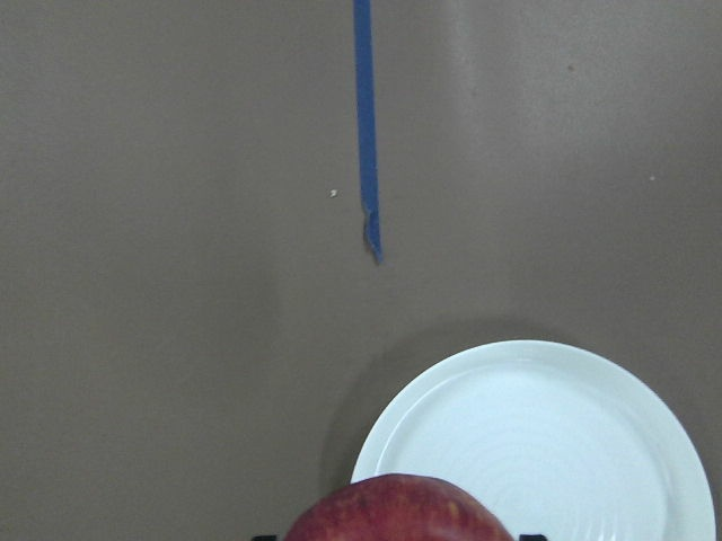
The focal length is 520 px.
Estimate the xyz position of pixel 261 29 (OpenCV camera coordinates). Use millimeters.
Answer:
(-57, -140, 301)

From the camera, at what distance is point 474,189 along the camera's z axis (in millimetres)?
295

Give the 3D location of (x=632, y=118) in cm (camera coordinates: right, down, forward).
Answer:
(15.7, -8.9, 30.3)

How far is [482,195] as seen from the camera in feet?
0.969

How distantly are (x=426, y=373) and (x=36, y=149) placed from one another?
0.804 feet

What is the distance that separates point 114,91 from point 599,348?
1.004ft

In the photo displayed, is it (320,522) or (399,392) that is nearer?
(320,522)

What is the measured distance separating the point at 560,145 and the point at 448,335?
0.415 ft

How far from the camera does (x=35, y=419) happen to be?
0.275 metres

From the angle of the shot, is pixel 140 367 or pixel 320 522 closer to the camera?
pixel 320 522

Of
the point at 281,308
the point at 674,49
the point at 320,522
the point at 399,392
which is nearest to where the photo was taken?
the point at 320,522

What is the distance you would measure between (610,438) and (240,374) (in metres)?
0.199

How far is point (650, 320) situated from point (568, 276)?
52 mm

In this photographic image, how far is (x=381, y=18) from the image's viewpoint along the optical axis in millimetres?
305

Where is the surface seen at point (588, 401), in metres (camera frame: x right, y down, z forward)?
(0.121, 0.069, 0.278)

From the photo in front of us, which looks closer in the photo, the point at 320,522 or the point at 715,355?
the point at 320,522

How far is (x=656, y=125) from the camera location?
0.995 ft

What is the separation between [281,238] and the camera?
0.947 ft

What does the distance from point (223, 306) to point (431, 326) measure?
0.113m

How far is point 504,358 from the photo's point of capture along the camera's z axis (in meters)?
0.276

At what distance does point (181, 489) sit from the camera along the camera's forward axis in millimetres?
273

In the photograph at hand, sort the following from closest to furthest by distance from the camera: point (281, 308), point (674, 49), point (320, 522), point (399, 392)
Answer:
1. point (320, 522)
2. point (399, 392)
3. point (281, 308)
4. point (674, 49)

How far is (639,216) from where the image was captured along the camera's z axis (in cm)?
29.7
